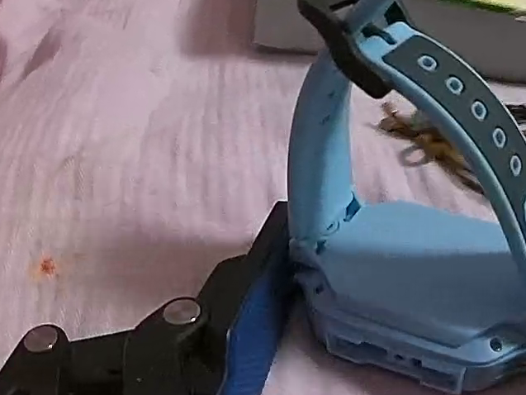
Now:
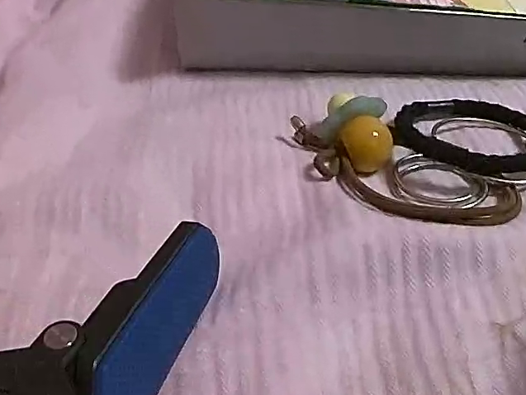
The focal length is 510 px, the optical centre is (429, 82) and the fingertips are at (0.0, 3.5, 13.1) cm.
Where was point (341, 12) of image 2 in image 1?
[423, 11]
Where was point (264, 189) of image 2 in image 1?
[365, 169]
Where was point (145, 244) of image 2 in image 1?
[243, 217]
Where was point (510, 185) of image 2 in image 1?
out of view
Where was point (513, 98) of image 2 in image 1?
out of view
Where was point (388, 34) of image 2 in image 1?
[466, 35]
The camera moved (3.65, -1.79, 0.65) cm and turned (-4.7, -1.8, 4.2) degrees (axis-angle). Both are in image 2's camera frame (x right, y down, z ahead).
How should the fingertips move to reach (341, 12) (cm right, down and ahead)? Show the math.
Same point in image 1: (423, 11)
Lens distortion: small
Corrected for the turn = (423, 11) rotated by (4.7, 1.8, -4.2) degrees = (432, -32)
Disparity in x = 432 - 341 = 91 px
Pixels from centre = 432 - 429 = 3 px
Depth = (focal length * move right - pixels from centre * move ahead) / disparity = (510 * 3.65 - 3 * 0.65) / 91 = (1861.5 - 1.95) / 91 = 1859.55 / 91 = 20.4 cm
Right of the camera = (x - centre x) * depth / focal length = (341 - 429) * 20.4 / 510 = -3.5 cm
Down from the camera = (y - centre y) * depth / focal length = (12 - 82) * 20.4 / 510 = -2.8 cm
From the fingertips = (right, down, depth) - fingertips = (-3.5, -2.8, 20.4) - (0.0, 3.5, 13.1) = (-3.5, -6.3, 7.3) cm
Between the fingers? no
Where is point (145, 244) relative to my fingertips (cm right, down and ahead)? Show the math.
Same point in image 1: (243, 217)
Lens distortion: too large to triangulate
Estimated depth: about 11.6 cm
Right of the camera: about -7.6 cm
Down from the camera: about 4.3 cm
From the fingertips = (right, down, depth) - fingertips = (-7.6, 4.3, 11.6) - (0.0, 3.5, 13.1) = (-7.6, 0.8, -1.5) cm
Between the fingers? no
